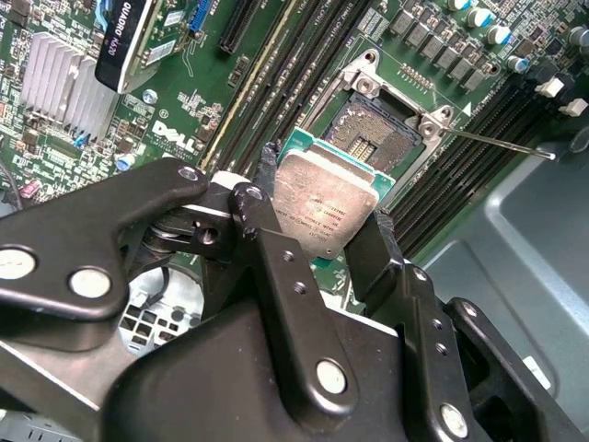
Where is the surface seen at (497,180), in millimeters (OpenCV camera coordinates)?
(133, -25, 236)

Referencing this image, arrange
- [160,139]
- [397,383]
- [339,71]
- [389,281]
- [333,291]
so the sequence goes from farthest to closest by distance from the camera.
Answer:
1. [333,291]
2. [160,139]
3. [339,71]
4. [389,281]
5. [397,383]

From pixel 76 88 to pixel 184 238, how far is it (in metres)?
0.141

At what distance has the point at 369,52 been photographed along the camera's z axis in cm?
19.3

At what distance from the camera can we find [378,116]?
210mm

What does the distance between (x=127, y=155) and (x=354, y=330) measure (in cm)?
19.1

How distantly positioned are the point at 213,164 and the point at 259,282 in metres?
0.153

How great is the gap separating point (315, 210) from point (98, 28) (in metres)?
0.152

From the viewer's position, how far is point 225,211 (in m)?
0.111

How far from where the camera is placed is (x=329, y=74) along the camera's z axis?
0.653 feet

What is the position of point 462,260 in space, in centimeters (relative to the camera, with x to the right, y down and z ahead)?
(11.1, 2.7, 23.7)

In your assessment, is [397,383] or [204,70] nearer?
[397,383]

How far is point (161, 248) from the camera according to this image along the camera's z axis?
0.348 feet

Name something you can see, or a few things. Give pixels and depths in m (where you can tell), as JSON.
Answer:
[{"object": "cpu", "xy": [327, 207], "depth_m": 0.144}, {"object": "thin locking lever", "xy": [502, 144]}]

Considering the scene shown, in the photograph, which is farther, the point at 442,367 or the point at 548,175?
the point at 548,175

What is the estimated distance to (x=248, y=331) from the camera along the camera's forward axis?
7.3 cm

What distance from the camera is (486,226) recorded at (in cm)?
23.2

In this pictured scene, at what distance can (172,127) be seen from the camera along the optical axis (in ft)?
0.707
